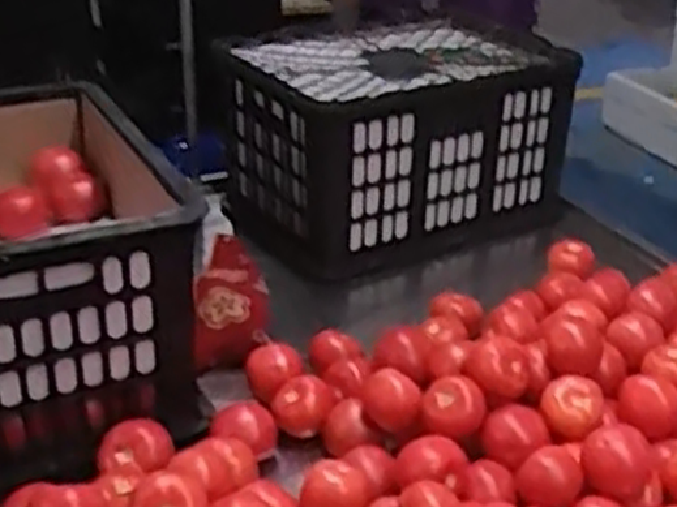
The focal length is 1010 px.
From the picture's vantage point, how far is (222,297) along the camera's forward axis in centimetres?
122.5

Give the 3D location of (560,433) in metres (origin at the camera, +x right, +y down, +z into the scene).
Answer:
(0.219, 0.178, 0.988)

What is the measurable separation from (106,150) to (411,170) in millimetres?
419

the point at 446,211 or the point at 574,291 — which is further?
the point at 446,211

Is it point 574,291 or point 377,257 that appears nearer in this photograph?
point 574,291

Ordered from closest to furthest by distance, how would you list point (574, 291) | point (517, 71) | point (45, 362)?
point (45, 362)
point (574, 291)
point (517, 71)

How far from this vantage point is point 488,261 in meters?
1.553

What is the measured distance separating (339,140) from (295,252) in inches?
7.20

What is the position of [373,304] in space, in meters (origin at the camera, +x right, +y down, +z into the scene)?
(0.052, 0.074, 1.484)

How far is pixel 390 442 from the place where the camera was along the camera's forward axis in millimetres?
1030

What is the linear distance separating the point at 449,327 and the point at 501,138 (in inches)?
14.08

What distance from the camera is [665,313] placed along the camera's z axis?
3.894ft

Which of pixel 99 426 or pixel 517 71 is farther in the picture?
pixel 517 71

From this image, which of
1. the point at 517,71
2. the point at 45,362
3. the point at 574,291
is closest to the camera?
the point at 45,362

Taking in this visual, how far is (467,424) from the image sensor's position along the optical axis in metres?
0.977

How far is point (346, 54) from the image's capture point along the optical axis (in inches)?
56.44

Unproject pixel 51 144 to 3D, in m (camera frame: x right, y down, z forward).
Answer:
(-0.352, -0.136, 1.269)

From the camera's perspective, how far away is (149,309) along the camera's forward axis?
3.310ft

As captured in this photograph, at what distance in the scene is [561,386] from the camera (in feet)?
3.267

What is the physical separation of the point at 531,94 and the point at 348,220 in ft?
1.067

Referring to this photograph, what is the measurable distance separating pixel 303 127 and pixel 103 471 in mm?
523

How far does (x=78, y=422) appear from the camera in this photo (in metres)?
1.026

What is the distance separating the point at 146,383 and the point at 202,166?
0.725m
